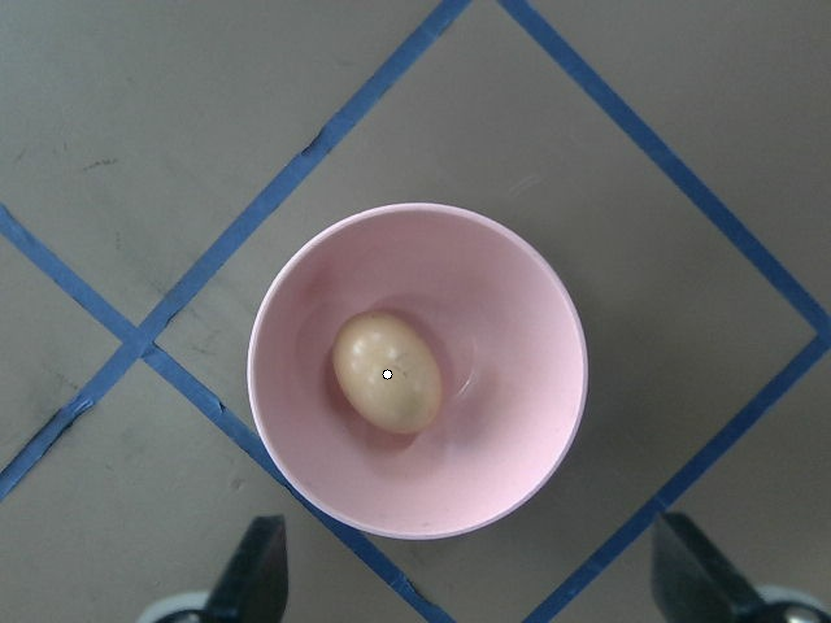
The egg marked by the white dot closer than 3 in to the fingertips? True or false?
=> false
